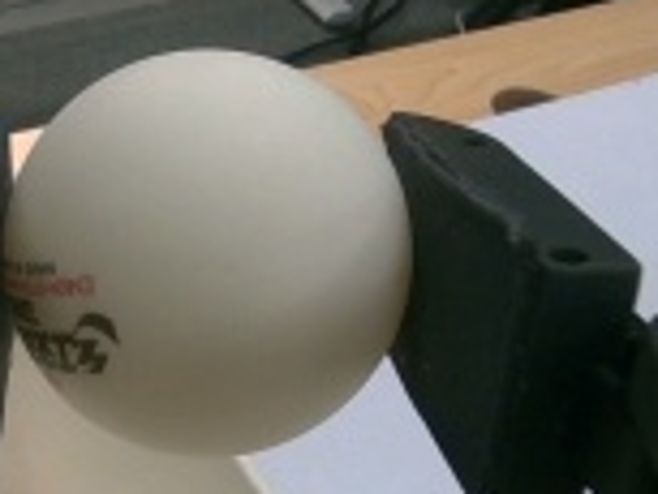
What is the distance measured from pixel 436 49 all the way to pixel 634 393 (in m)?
0.560

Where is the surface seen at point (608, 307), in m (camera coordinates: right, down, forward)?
(0.024, 0.005, 0.088)

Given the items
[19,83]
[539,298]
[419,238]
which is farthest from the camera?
[19,83]

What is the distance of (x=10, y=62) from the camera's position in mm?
1612

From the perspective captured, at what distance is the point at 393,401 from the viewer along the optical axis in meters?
0.376

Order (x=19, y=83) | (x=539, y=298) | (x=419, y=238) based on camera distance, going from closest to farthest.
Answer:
(x=539, y=298)
(x=419, y=238)
(x=19, y=83)

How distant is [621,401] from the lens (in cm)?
8.7

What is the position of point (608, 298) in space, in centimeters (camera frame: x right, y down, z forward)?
(2.4, 0.5, 8.8)

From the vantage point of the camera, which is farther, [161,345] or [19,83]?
[19,83]

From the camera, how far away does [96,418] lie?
0.104 m

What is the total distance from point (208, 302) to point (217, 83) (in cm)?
2.5

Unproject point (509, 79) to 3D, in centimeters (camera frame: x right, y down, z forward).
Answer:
(10.7, -10.3, 61.3)

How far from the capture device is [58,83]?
5.213ft

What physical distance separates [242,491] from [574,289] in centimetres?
9.8

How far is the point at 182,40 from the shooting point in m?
1.770

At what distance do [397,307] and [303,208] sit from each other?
1.8cm

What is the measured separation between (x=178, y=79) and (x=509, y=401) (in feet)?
0.157

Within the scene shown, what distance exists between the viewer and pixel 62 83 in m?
1.591

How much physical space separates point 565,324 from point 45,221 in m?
0.053

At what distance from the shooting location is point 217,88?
0.103m

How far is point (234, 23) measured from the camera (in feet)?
6.065

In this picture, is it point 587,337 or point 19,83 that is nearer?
point 587,337
